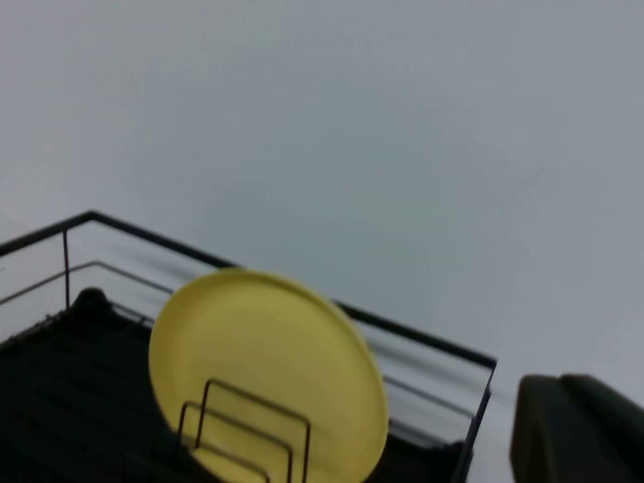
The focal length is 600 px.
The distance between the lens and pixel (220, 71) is 58.7 cm.
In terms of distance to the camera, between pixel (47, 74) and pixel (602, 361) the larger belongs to pixel (47, 74).
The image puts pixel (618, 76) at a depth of 44.3 cm.
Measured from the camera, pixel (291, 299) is 45.6 cm away.
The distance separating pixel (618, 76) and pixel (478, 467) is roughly 34.5 cm.
